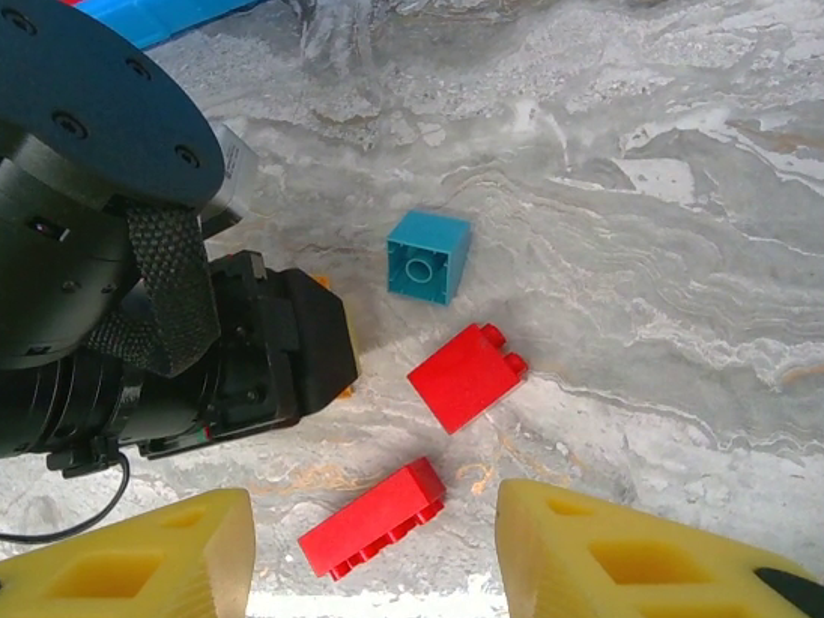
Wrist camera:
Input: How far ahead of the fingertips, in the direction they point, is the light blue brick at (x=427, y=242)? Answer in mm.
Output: ~180 millimetres
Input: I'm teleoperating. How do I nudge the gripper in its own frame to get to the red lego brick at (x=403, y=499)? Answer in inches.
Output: right by 0.6 inches, down by 4.6 inches, forward by 4.7 inches
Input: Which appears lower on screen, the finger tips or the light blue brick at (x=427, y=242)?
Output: the finger tips
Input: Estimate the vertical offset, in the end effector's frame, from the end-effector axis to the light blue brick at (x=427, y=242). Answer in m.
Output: down by 0.022 metres
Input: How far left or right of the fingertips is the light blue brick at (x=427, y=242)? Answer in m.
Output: right by 0.027 metres
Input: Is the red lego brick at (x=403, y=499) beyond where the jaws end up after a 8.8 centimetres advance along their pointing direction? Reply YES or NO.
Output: YES
